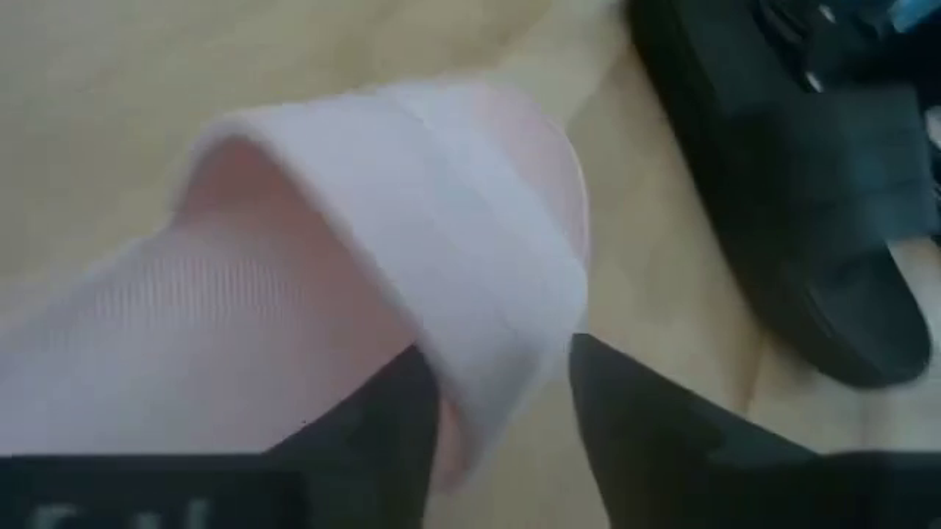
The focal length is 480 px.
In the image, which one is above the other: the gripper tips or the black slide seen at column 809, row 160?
In the image, the black slide seen at column 809, row 160 is above the gripper tips.
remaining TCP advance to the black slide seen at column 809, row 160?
Still 0.124 meters.
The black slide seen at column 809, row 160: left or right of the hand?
Should be right.
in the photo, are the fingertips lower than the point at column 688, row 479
No.
